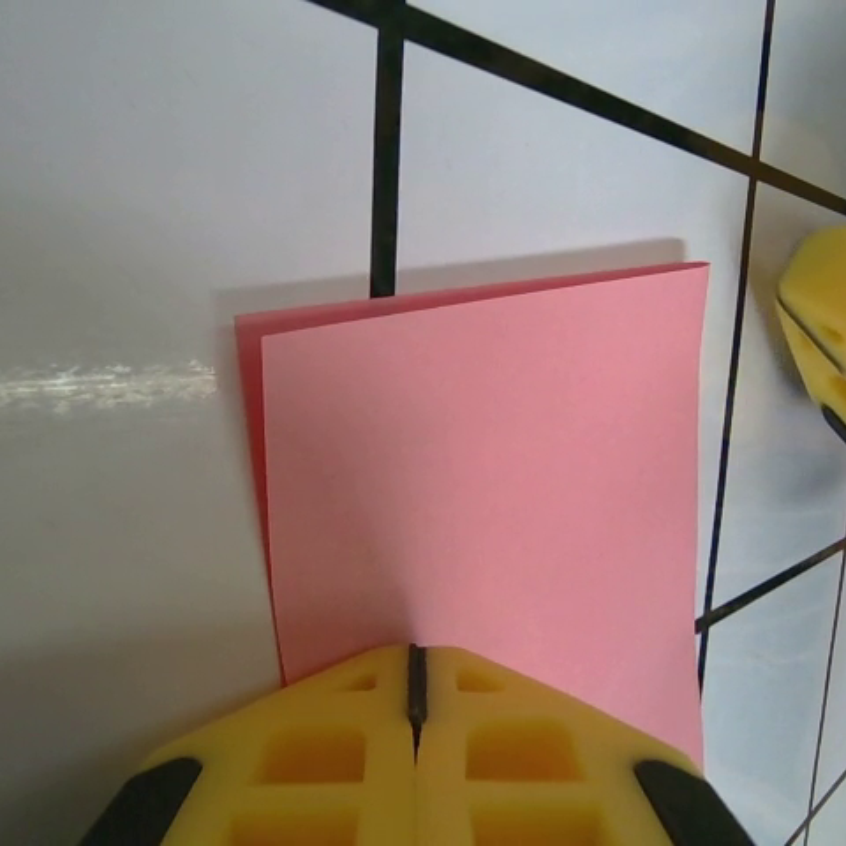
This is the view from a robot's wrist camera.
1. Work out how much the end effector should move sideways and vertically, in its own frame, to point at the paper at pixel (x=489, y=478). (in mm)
right 11mm, up 21mm
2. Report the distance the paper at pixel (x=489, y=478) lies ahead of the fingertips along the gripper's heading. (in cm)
2cm
